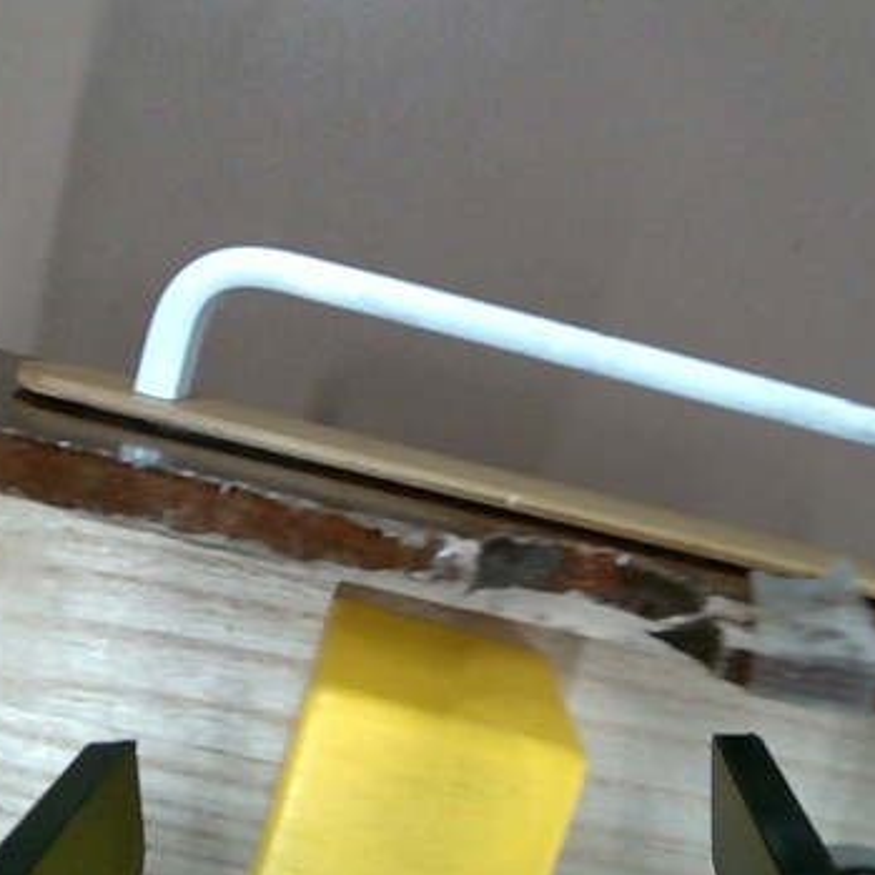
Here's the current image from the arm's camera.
Locate the block with one point.
(414, 801)

